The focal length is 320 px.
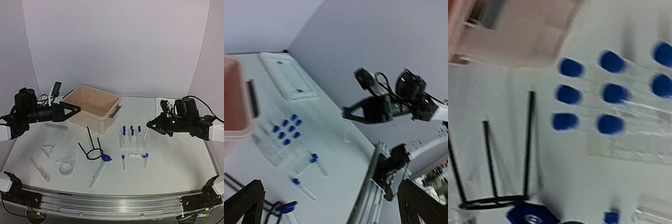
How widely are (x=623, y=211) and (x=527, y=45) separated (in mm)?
188

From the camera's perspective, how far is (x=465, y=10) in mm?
246

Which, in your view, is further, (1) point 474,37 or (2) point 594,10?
(2) point 594,10

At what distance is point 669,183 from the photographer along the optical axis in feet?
0.83

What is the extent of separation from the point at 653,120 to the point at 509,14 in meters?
0.16

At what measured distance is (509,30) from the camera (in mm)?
297

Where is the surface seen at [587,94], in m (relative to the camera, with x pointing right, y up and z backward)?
(0.028, 0.018, -0.328)

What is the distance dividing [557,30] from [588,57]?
0.05 meters

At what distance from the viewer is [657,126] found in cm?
26.8

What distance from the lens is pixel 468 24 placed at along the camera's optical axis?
0.840 ft

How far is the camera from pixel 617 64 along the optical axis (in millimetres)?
207

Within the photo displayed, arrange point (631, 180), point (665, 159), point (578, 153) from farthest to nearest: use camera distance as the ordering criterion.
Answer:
point (578, 153)
point (631, 180)
point (665, 159)

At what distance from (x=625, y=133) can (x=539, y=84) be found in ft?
0.45

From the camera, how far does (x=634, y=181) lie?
0.28m

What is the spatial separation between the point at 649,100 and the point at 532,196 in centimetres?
18.1

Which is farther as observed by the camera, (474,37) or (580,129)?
(580,129)

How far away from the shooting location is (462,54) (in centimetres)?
27.8

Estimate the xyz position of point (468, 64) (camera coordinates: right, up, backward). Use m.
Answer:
(-0.153, 0.079, -0.519)

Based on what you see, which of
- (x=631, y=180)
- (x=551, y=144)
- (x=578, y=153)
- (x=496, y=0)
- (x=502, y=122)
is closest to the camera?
(x=496, y=0)

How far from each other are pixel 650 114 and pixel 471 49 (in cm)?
17.0

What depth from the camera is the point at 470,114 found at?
1.614ft

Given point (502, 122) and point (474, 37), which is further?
point (502, 122)

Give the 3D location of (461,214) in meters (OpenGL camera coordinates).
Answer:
(-0.146, -0.152, -0.449)
